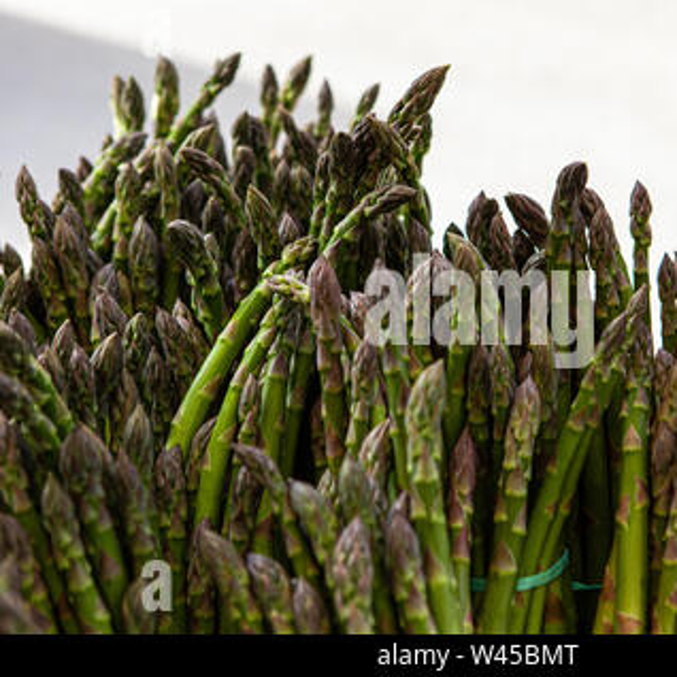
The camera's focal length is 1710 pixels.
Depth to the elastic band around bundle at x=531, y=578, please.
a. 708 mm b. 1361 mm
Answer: a
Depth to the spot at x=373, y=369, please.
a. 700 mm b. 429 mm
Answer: a
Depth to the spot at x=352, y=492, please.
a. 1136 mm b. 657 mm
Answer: b
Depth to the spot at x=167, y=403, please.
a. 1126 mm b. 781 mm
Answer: b
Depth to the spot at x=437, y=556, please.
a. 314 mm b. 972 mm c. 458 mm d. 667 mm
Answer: d
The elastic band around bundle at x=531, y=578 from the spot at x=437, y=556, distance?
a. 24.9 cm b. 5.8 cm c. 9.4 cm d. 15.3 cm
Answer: b
